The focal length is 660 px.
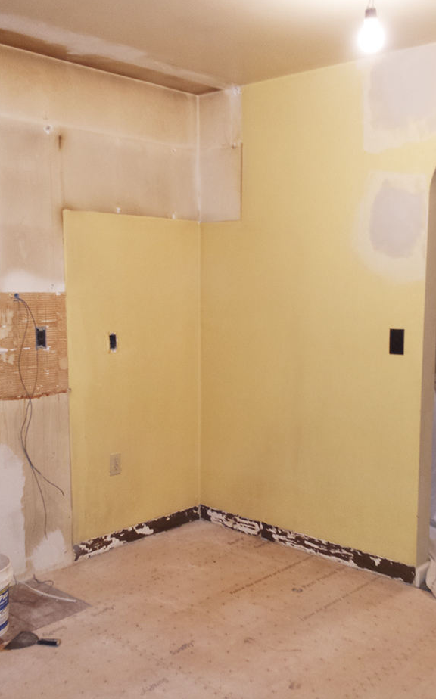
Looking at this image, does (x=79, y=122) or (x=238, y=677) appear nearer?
(x=238, y=677)

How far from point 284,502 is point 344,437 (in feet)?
1.84

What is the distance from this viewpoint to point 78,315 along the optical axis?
11.2 feet

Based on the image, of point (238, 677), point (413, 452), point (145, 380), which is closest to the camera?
point (238, 677)

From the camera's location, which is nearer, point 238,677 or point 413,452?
point 238,677

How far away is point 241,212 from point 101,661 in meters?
2.41

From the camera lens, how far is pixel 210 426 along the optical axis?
406 centimetres

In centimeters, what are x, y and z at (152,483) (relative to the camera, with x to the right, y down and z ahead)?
(-38, 78, 386)

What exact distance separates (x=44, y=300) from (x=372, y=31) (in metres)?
1.90

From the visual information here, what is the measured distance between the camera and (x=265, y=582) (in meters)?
3.27

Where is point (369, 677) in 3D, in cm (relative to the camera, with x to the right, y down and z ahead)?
(56, 122, 247)

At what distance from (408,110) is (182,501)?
2.51 meters

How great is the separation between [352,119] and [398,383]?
4.32 feet

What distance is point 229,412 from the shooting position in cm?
395

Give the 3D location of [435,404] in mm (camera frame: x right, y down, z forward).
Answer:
(1387, 350, 4231)

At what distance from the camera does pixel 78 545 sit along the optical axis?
3.50 m

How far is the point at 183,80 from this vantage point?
361 cm

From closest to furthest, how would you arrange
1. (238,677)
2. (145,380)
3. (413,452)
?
(238,677) → (413,452) → (145,380)

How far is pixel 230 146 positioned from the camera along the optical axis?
3825 millimetres

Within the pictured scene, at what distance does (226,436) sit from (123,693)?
70.4 inches

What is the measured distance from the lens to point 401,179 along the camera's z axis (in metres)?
3.12

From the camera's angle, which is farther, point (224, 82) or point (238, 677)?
point (224, 82)

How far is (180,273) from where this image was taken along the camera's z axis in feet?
12.9
